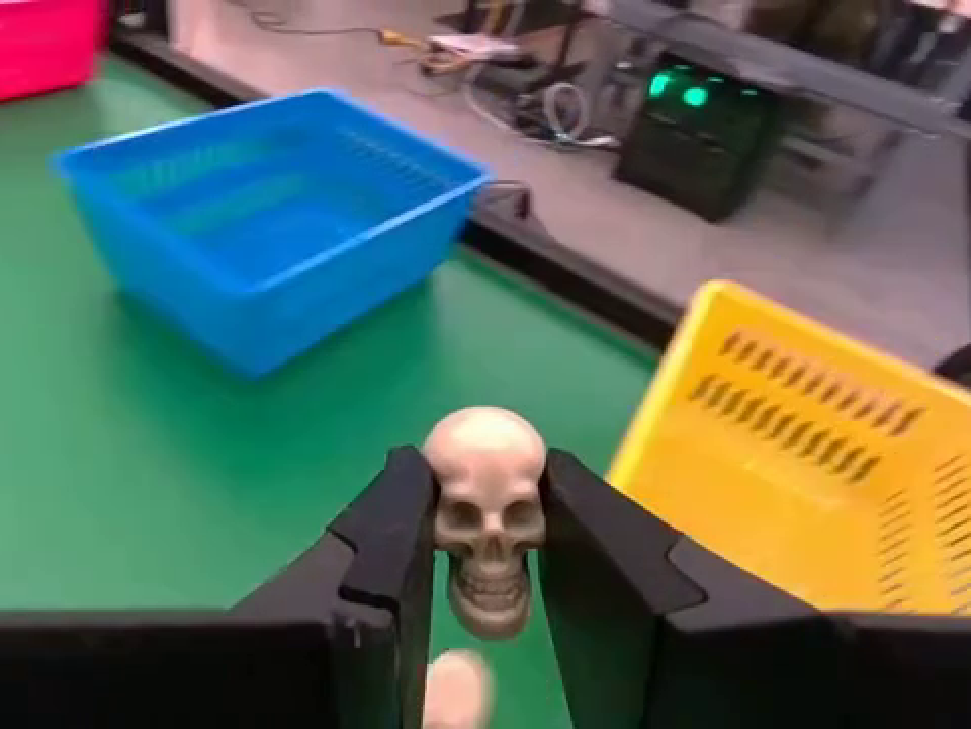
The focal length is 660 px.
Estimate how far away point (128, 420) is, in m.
0.232
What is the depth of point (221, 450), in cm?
23.1
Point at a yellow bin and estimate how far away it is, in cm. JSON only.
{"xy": [824, 462], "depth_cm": 27.4}
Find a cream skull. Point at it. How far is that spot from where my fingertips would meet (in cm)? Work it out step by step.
Where the fingertips would meet: at (487, 479), depth ≈ 10.9 cm
Cream skull: at (486, 448), depth ≈ 9.5 cm
Forward = object depth - fingertip depth = 9.5 - 10.9 = -1.4 cm
Right of the fingertips ≈ -0.2 cm
Down from the fingertips ≈ -0.7 cm
Total distance = √(forward² + right² + down²) = √((-1.4)² + (-0.2)² + (-0.7)²) = 1.6 cm
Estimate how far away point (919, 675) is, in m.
0.034
